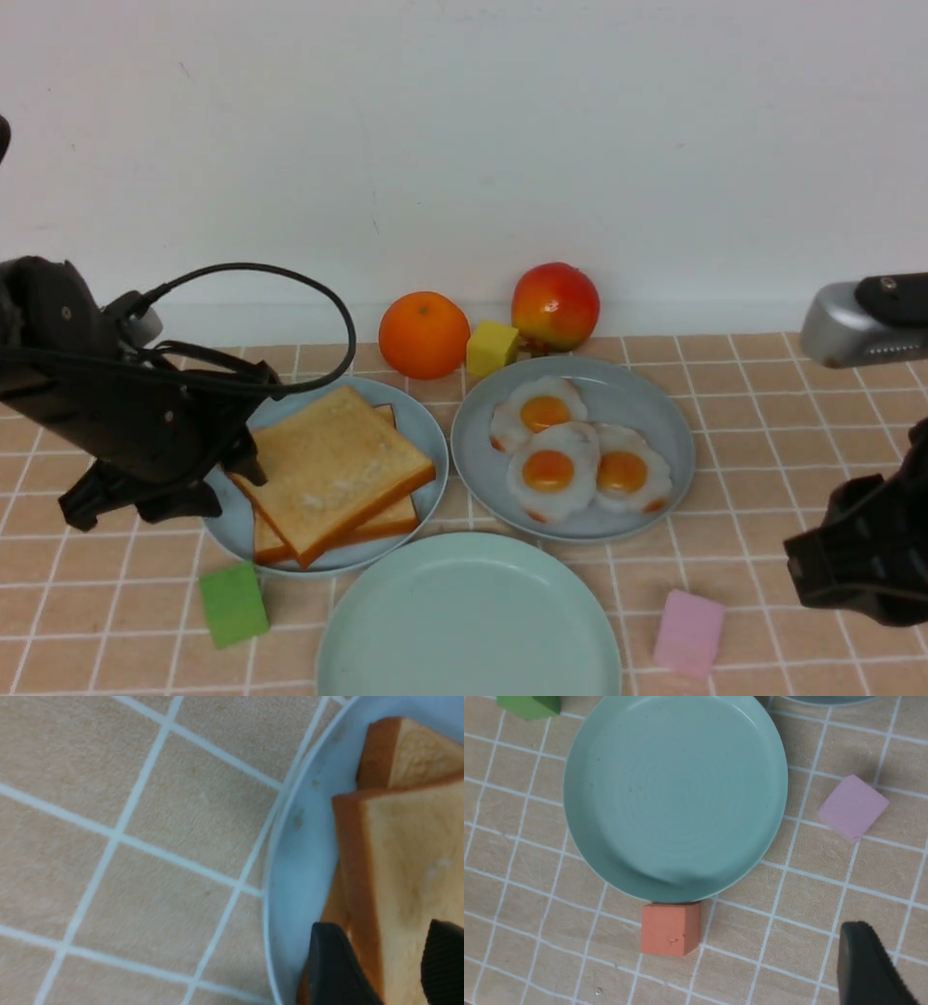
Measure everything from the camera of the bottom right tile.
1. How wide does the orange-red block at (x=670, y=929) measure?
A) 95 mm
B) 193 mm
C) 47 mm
C
